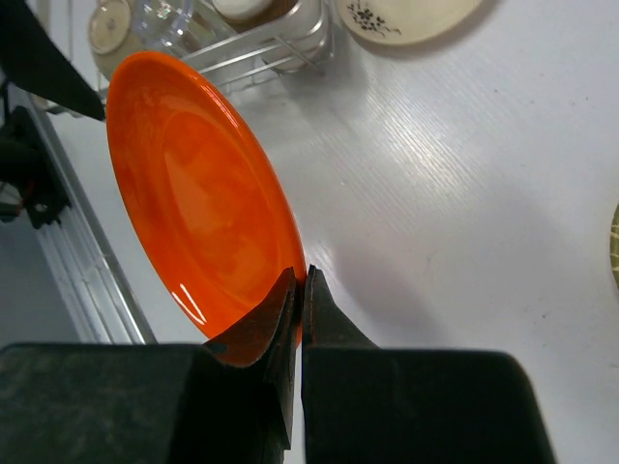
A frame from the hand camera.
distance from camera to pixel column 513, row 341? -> 28.5 cm
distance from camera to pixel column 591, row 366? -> 26.3 cm
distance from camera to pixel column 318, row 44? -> 32.3 cm
